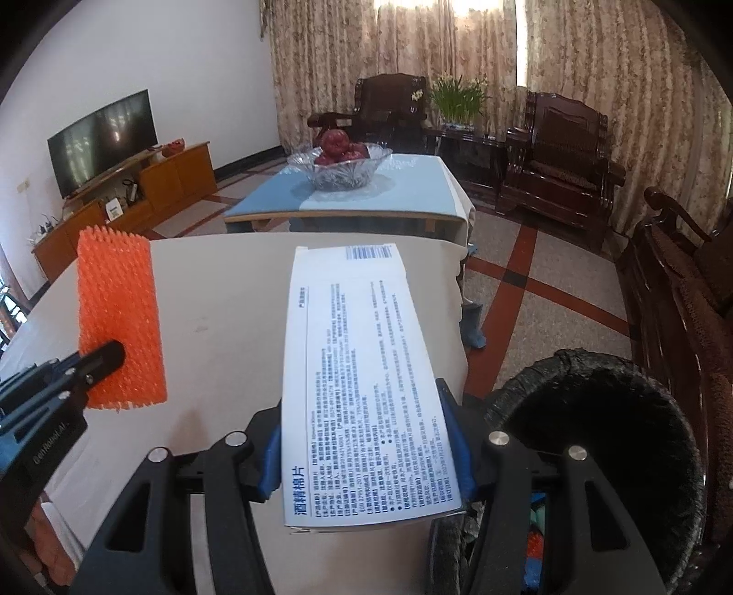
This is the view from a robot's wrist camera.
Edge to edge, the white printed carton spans 0.052 m.
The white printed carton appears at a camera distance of 0.095 m.
